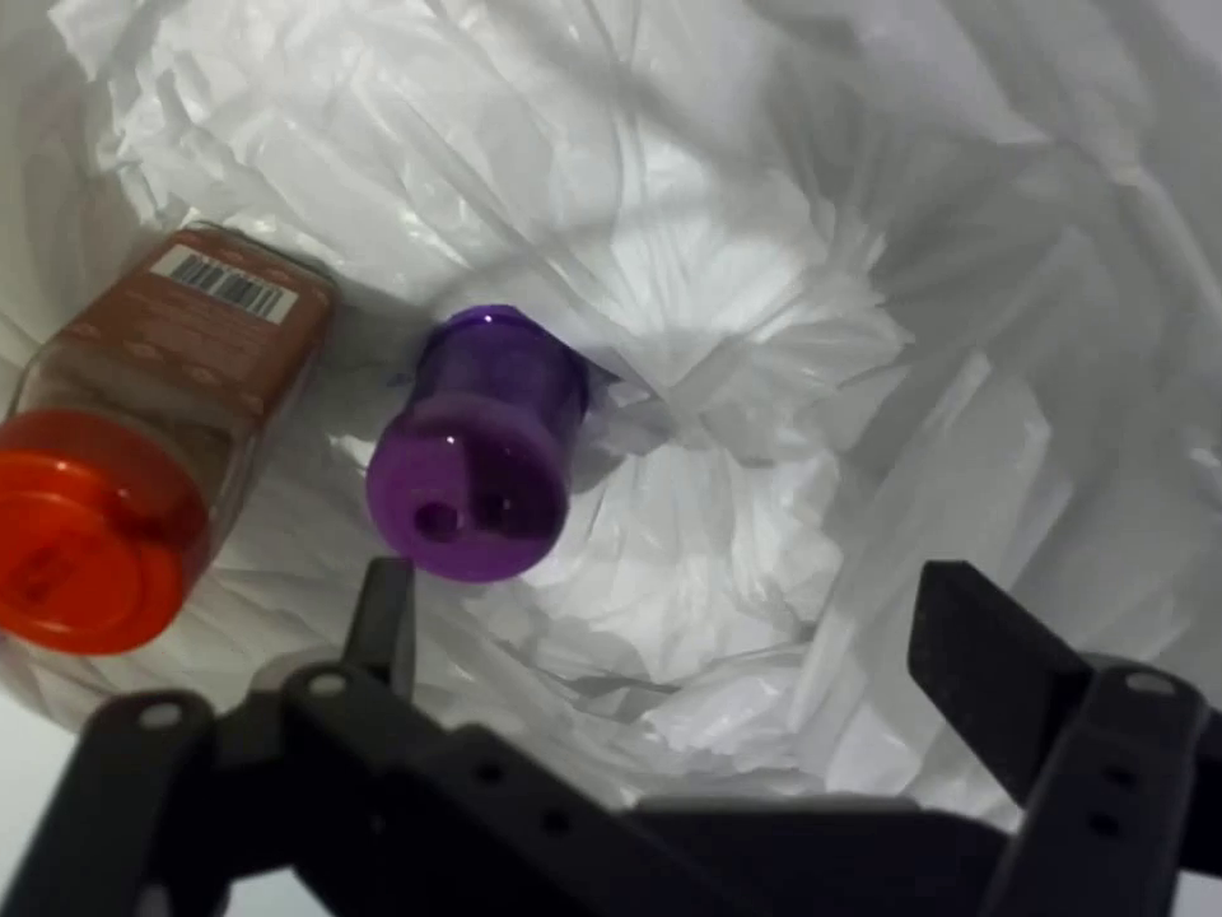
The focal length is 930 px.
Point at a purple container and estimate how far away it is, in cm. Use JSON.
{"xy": [489, 432], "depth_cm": 19.2}
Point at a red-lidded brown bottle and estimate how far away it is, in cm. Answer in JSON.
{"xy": [69, 534], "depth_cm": 15.2}
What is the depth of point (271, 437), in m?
0.199
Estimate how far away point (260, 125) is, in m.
0.207
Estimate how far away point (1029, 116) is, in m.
0.194
